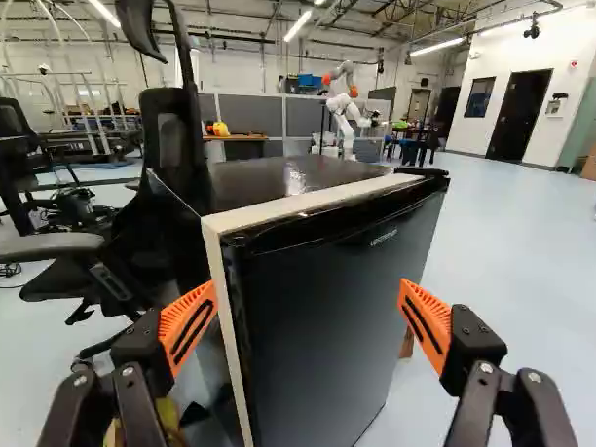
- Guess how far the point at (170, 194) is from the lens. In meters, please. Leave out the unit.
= 0.34
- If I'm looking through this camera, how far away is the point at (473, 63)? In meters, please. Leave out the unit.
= 6.24
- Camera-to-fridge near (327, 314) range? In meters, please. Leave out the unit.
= 0.31
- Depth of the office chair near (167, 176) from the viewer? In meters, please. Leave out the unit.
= 0.42
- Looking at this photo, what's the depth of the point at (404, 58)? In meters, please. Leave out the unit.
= 6.85
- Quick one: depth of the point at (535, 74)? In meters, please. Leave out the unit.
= 4.99
